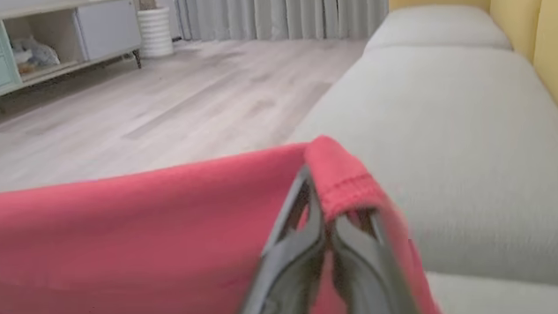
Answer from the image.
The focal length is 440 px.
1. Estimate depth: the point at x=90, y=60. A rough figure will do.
2.7 meters
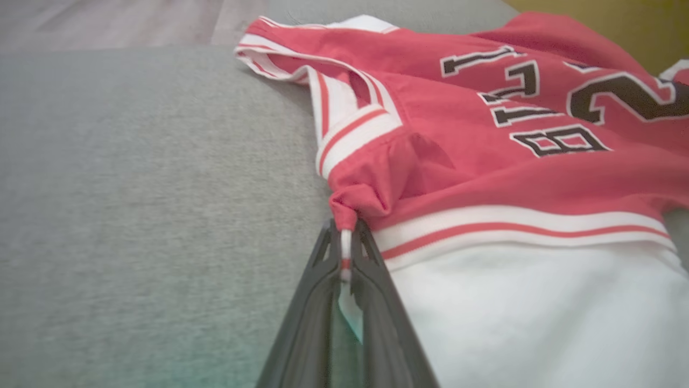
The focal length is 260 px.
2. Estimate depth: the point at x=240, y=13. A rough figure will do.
1.2 meters
